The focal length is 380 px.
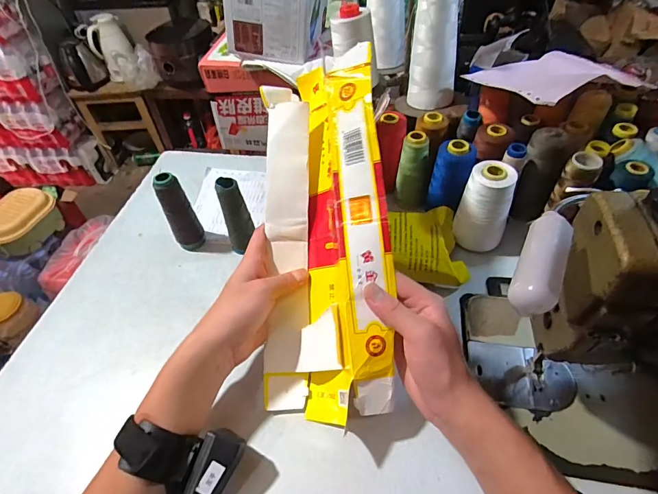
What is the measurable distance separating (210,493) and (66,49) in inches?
83.68

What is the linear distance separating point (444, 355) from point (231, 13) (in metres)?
0.806

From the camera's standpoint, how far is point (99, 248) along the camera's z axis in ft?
1.766

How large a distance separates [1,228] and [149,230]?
1.039m

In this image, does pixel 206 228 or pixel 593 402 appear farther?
pixel 206 228

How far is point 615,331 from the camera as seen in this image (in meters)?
0.251

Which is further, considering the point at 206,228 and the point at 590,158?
the point at 206,228

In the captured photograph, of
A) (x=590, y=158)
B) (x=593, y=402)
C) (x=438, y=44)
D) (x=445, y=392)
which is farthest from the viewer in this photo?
(x=438, y=44)

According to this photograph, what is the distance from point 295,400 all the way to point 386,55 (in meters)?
0.611

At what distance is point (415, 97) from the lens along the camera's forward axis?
0.576 m

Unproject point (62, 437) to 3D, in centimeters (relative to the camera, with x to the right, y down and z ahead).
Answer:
(-25.6, 18.3, 36.8)

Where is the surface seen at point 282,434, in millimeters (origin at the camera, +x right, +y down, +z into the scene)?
(-44, 177, 361)

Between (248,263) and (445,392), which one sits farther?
(248,263)

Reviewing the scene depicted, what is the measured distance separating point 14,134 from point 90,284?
5.971 feet

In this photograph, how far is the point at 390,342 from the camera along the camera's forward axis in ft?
1.080

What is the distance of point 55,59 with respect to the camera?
5.668 ft

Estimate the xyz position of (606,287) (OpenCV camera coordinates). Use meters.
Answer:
(0.161, 0.024, 0.222)

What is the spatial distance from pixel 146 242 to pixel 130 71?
1.642 metres

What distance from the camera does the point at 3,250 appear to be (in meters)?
1.233

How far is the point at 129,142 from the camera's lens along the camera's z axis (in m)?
2.081

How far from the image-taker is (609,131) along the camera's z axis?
0.490 metres

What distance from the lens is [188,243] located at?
0.512 m

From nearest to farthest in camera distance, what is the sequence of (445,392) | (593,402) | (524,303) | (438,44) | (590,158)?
(524,303)
(445,392)
(593,402)
(590,158)
(438,44)
